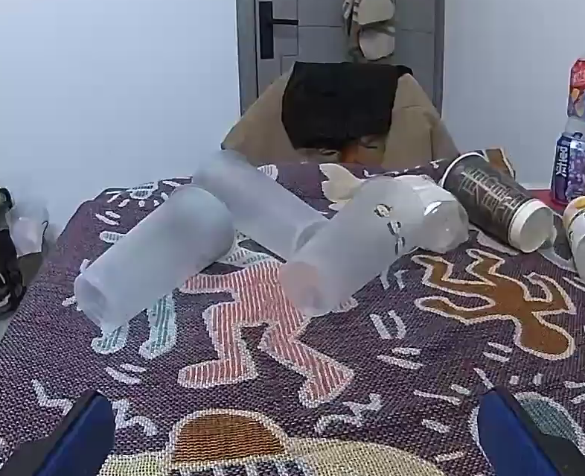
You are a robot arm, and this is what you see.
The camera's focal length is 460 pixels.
Query: how far apart point 562,403 and point 446,237
Give it in cm. No need to be exact.
Result: 24 cm
Query: How far does the camera sit from point 446,237 (cm)? No need to be exact.
Result: 48 cm
Query: Work out how far point 317,262 is from point 276,21. Give it in cm. No need to be exact.
Result: 160 cm
Query: What's the depth of point 82,169 in this frame (cm)? No need to be exact.
Result: 176 cm
Query: Is it point 317,262 or point 276,21 that's closer to the camera?
Result: point 317,262
